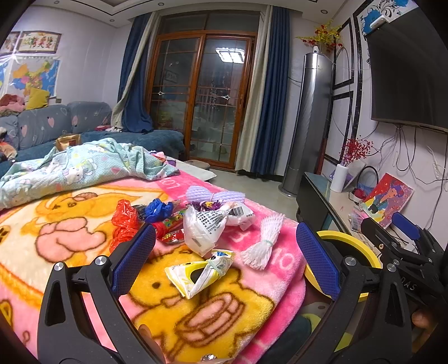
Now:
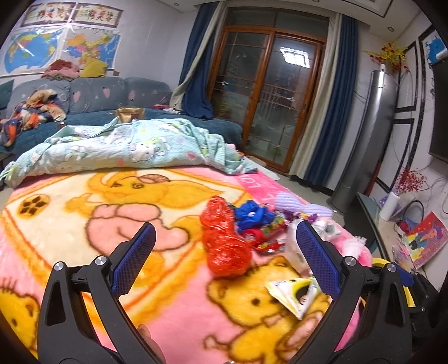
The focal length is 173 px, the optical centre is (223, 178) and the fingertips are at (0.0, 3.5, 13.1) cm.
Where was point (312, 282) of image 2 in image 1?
[209, 264]
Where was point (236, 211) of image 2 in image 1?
[145, 211]
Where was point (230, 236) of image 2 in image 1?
[128, 229]
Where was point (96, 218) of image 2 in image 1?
[42, 235]
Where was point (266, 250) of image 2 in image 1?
[170, 240]
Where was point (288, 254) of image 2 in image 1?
[187, 241]
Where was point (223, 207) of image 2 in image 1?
[127, 208]
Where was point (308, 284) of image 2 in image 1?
[204, 265]
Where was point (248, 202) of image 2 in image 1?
[153, 201]
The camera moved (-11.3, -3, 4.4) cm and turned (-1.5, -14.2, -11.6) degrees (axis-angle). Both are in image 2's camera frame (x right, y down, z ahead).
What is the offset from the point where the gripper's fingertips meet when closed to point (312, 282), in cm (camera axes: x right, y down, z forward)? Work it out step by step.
Match in image 1: (209, 264)
Lens distortion: too large to triangulate
Estimated depth ~ 18.4 cm
Right of the camera ~ 12.3 cm
Down from the camera ~ 14.5 cm
Offset = (right, down, depth) - fingertips = (12.3, 14.5, 18.4) - (0.0, 3.5, 13.1) = (12.3, 11.0, 5.3) cm
Between the fingers? no
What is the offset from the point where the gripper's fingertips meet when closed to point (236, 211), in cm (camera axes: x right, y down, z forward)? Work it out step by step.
Match in image 1: (145, 211)
Lens distortion: too large to triangulate
Estimated depth ~ 32.6 cm
Right of the camera ~ 2.5 cm
Down from the camera ~ 6.4 cm
Offset = (right, down, depth) - fingertips = (2.5, 6.4, 32.6) - (0.0, 3.5, 13.1) = (2.5, 2.9, 19.5) cm
Between the fingers? no
